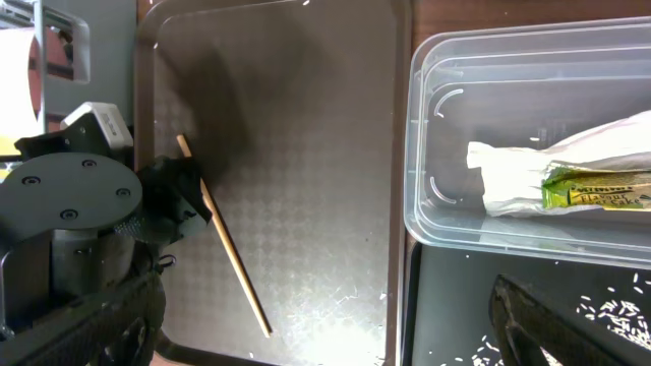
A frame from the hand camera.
Report the depth value at pixel column 575, row 251. Roughly is fine.
233mm
Quick one: pixel column 516, row 332 or pixel column 138, row 208, which is farther out from the camera?
pixel column 138, row 208
Find the depth of pixel column 189, row 309. Roughly is fine.
381mm
